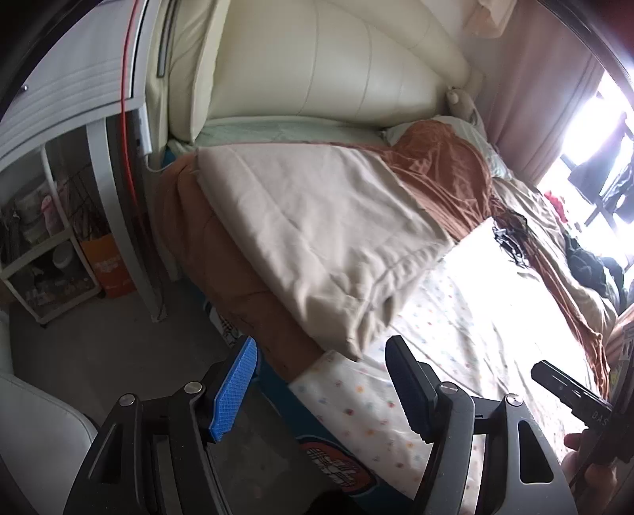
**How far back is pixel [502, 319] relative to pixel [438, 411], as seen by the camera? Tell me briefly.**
Something like 301 mm.

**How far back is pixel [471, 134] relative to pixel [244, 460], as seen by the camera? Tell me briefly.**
Something like 371 mm.

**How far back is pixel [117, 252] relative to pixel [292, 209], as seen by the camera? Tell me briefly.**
Something like 167 mm.

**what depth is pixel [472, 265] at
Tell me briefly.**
439 mm.

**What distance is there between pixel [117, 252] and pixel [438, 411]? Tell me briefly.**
662 mm

